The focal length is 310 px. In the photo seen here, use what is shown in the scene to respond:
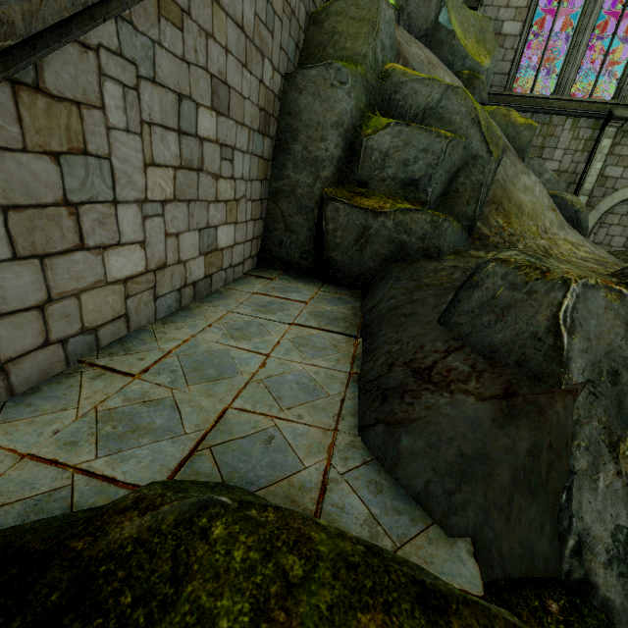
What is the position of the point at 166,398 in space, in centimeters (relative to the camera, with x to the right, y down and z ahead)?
(-107, 62, 228)

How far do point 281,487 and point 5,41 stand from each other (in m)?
2.81

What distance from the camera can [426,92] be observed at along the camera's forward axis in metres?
6.02

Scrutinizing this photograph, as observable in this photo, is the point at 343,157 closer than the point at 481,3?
Yes

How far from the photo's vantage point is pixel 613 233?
13609 mm

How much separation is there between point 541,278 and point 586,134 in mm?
15438

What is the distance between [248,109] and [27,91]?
3153 millimetres

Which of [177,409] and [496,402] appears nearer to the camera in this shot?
[496,402]

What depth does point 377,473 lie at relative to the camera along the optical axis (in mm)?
1895

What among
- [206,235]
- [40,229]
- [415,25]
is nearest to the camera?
[40,229]

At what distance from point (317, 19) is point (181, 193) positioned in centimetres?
525

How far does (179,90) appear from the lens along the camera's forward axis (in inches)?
121

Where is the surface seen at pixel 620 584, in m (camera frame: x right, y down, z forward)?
(1.57, 1.38, 1.60)

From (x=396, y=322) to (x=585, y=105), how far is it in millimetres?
15252

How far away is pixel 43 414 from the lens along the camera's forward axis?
2014 mm

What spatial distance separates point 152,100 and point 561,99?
15.8 m

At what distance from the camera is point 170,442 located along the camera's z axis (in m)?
1.92

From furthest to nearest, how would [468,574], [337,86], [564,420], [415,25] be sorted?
[415,25], [337,86], [564,420], [468,574]

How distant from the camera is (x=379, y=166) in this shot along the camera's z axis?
18.1ft

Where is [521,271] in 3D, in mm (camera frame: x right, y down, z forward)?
(1643, -338, 2486)

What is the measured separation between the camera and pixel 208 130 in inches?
144

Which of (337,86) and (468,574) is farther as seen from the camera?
(337,86)

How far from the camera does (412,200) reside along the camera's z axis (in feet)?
18.1
